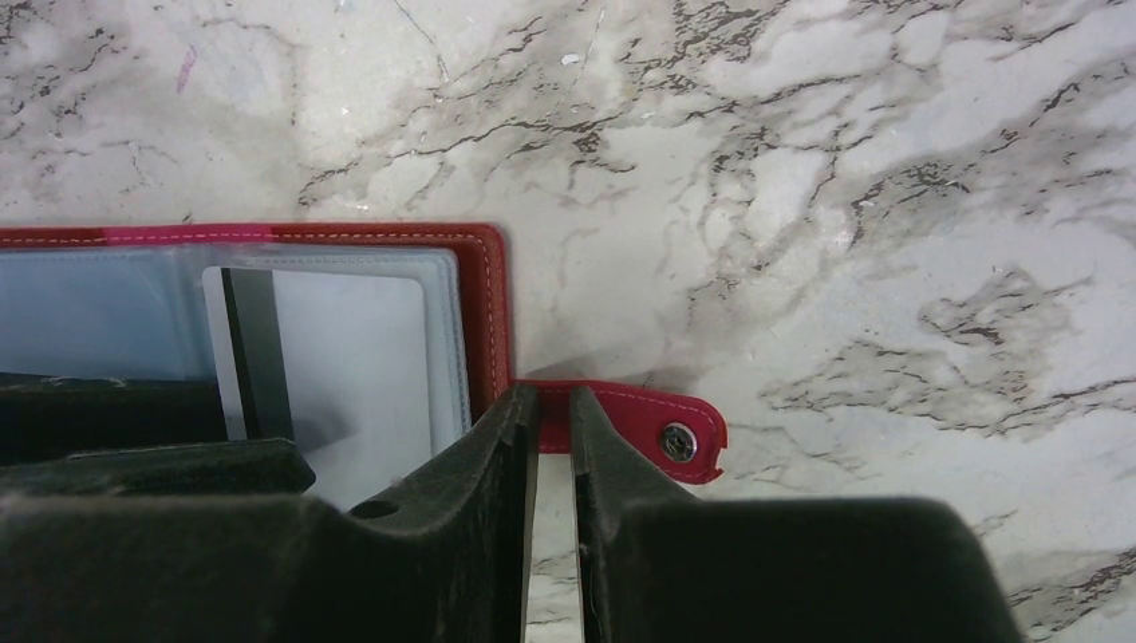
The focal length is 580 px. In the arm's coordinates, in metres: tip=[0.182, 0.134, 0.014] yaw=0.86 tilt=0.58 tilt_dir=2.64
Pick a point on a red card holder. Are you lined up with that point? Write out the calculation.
Red card holder: pixel (645, 411)
Spot straight below the gripper: (554, 392)
Error right in the image ≈ 0.023 m
Error up in the image ≈ -0.004 m
Image right, in the arm's axes = (cos(yaw), sin(yaw)) = (cos(0.86), sin(0.86)) = (0.652, 0.758)
Image up, in the arm's axes = (-sin(yaw), cos(yaw)) = (-0.758, 0.652)
Move = error right * image right + error up * image up = 0.023 * (0.652, 0.758) + (-0.004) * (-0.758, 0.652) = (0.018, 0.015) m
New position = tip + move = (0.182, 0.134) + (0.018, 0.015) = (0.200, 0.149) m
Length of the move = sqrt(0.018^2 + 0.015^2) = 0.023 m
Lined up (within 0.02 m)? 0.023 >= 0.02, so no
